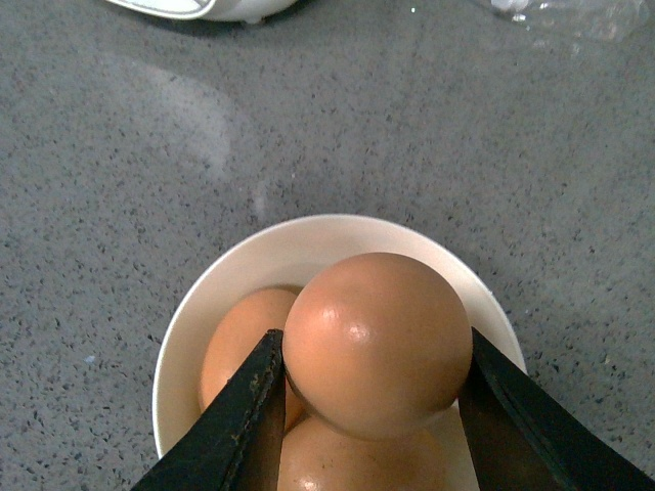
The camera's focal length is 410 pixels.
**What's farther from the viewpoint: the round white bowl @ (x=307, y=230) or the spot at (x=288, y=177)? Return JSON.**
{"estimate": "spot at (x=288, y=177)"}

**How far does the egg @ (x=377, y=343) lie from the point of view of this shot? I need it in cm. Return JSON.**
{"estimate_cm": 7.9}

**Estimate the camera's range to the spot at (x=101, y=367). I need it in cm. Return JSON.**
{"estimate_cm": 17.5}

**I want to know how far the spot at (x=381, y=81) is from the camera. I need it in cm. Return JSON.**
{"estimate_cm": 27.2}

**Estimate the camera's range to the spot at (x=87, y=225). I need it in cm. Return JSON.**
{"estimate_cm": 21.1}

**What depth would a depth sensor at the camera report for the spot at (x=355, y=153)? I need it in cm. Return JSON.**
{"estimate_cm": 23.9}

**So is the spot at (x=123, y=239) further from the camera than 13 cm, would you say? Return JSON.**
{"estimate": true}

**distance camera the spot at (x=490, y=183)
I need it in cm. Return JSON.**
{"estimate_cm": 22.9}

